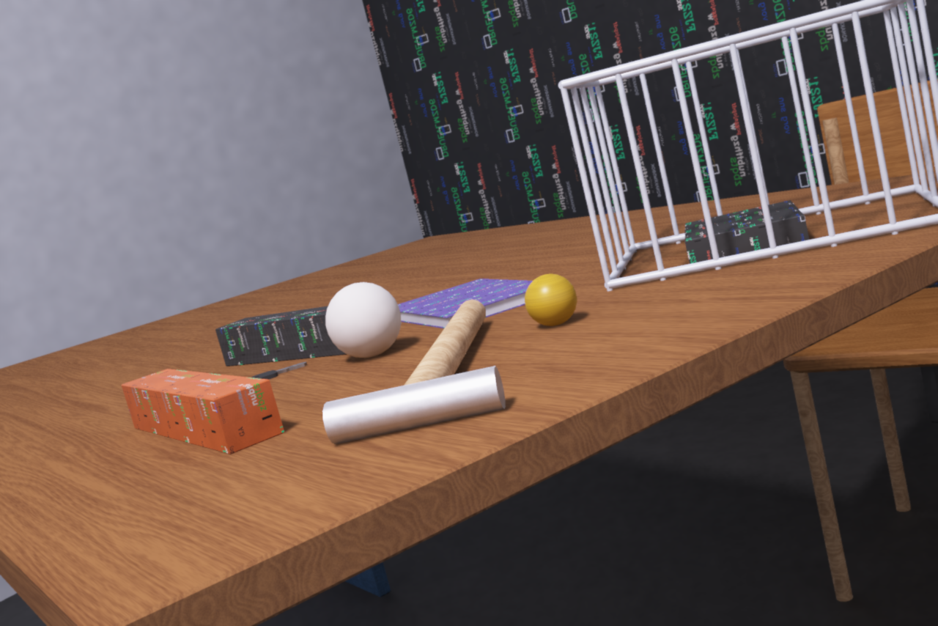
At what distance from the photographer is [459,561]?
2434 mm

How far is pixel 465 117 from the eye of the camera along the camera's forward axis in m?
4.207

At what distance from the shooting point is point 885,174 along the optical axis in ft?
2.813

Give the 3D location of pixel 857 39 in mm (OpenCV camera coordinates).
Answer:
(319, -224, 840)

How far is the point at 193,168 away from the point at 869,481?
8.090 feet

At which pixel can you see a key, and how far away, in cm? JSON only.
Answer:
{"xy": [275, 373], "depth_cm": 93.2}

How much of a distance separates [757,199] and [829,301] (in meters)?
0.644

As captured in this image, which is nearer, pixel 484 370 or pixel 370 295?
pixel 484 370

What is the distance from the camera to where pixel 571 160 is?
395.8 cm

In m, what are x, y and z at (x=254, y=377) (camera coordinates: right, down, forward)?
(-0.196, 0.059, 0.937)

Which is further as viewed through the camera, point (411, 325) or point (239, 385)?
point (411, 325)

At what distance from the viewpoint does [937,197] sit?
939 mm

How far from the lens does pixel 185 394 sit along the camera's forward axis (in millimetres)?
726

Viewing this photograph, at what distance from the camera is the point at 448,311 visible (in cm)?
97.8

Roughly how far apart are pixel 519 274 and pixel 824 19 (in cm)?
46.8

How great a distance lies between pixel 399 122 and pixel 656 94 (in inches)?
48.60

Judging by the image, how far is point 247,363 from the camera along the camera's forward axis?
1042 millimetres

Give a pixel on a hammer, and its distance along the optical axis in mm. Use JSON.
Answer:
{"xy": [423, 390], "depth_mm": 624}

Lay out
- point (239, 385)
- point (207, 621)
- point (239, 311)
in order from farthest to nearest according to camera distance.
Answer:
1. point (239, 311)
2. point (239, 385)
3. point (207, 621)
